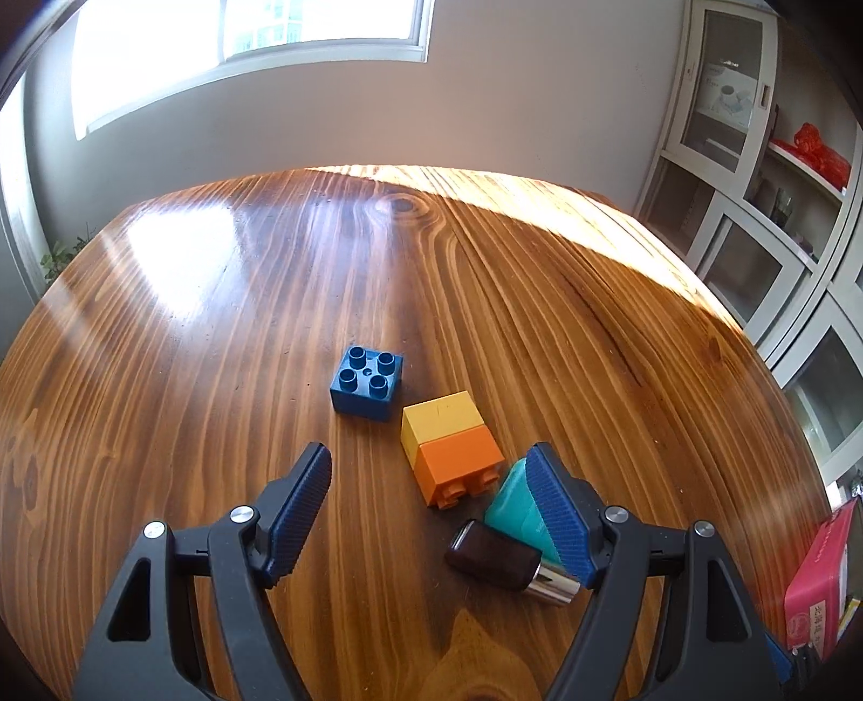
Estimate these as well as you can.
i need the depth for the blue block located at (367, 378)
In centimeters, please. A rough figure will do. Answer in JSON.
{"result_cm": 17}
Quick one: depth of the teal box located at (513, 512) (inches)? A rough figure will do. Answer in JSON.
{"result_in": 5}
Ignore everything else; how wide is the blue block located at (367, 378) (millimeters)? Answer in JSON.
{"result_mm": 31}
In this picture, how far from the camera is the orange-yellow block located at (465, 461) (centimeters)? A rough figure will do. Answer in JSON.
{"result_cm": 13}
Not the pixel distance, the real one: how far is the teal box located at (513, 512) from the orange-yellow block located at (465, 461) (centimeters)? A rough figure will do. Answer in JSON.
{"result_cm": 3}
